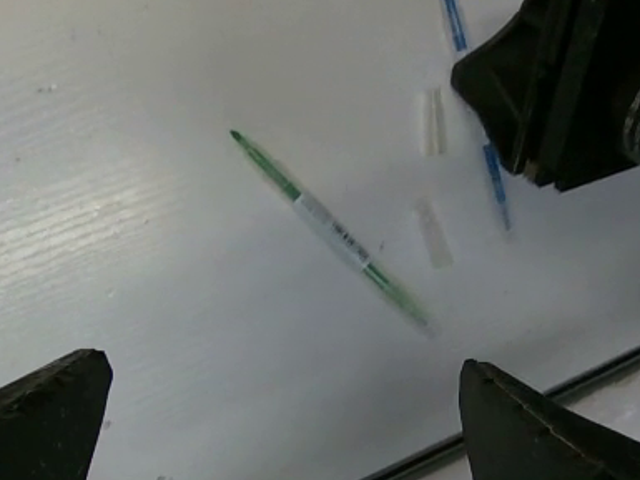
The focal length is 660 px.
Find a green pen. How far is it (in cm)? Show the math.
Position in the image: (331, 233)
Edges: (230, 130), (433, 333)
Size in the image = √((433 − 230)² + (333 − 130)²) = 287 px
Physical size ≈ 14.6 cm
Depth = focal length × physical size ÷ size in the image = 660 × 14.6 ÷ 287 = 33.6 cm
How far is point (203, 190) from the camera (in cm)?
31.5
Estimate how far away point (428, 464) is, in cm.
34.9
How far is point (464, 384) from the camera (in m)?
0.146
